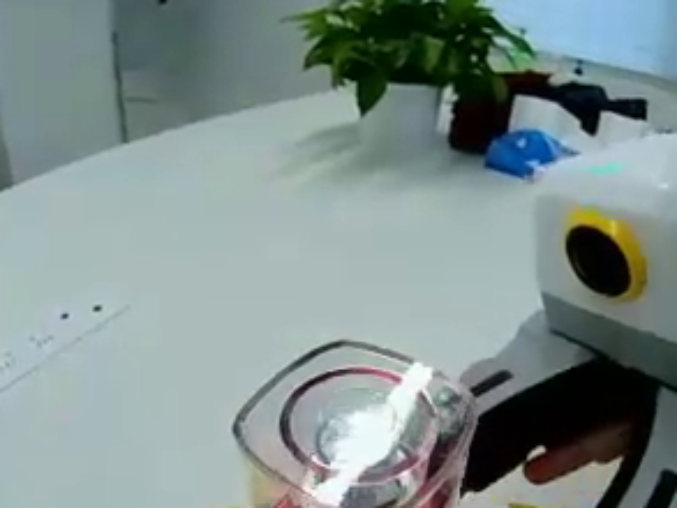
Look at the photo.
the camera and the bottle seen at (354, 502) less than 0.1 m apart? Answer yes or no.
Yes
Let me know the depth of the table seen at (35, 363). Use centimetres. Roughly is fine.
~34 cm
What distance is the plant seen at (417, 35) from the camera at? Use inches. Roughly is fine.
~27 in
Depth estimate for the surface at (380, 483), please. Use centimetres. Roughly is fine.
~8 cm
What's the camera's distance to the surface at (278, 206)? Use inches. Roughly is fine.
~24 in
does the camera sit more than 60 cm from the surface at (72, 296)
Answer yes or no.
No
